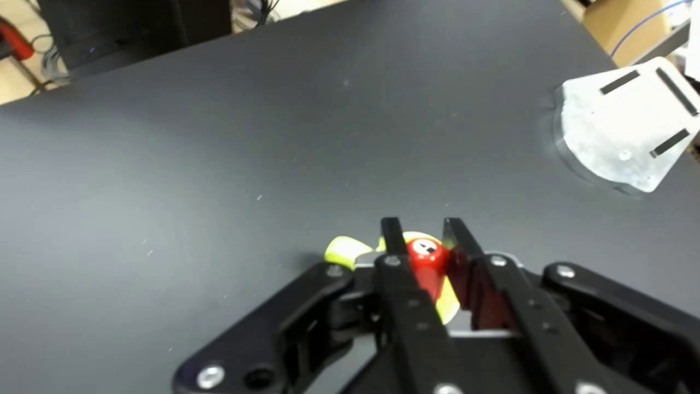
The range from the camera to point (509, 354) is 0.09 m.
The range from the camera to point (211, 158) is 0.44 m.
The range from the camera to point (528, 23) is 0.63 m.
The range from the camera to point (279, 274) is 0.42 m.
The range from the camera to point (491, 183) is 0.51 m.
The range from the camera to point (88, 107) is 0.43 m.
